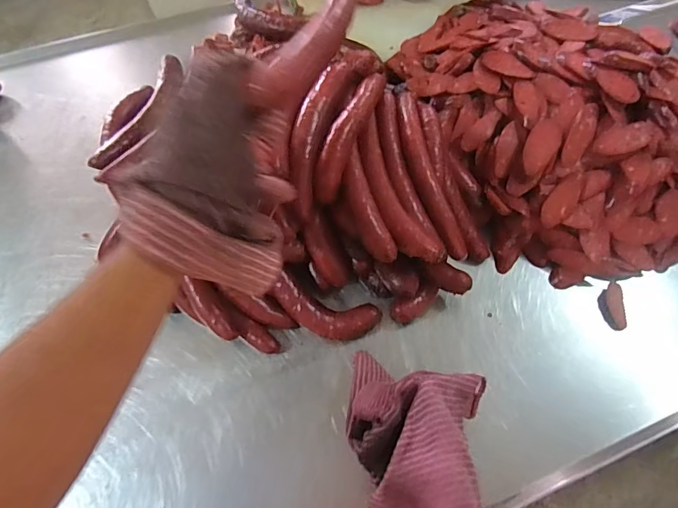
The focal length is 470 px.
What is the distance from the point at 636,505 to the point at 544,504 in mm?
264

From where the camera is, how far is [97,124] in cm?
95.5

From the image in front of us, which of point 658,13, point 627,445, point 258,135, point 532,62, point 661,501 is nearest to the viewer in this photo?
point 258,135

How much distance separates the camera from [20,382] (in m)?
0.33

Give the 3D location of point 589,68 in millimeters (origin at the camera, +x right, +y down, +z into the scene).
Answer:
(406, -298, 678)

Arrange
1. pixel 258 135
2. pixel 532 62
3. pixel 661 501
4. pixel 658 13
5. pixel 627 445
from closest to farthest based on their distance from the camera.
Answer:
1. pixel 258 135
2. pixel 627 445
3. pixel 532 62
4. pixel 658 13
5. pixel 661 501

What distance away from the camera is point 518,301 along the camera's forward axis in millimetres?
733

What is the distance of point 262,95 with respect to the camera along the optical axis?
0.41 m

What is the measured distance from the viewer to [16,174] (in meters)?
0.89

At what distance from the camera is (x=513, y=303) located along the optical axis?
732 mm

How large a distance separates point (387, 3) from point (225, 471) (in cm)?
93.3

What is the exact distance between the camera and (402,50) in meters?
0.91

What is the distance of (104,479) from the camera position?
0.69m

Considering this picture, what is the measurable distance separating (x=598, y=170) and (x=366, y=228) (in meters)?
0.38

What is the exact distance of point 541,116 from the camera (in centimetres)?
69.5

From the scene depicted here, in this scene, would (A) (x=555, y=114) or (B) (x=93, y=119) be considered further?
(B) (x=93, y=119)

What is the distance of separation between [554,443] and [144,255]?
23.72 inches

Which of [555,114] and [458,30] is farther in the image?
[458,30]

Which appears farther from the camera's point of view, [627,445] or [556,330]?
[556,330]

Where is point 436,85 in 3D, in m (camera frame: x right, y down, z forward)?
(0.178, -0.307, 0.801)

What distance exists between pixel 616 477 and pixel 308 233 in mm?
1296

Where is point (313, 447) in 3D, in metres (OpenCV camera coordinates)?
(-0.030, 0.262, 0.695)

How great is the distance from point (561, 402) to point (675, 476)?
1.04m
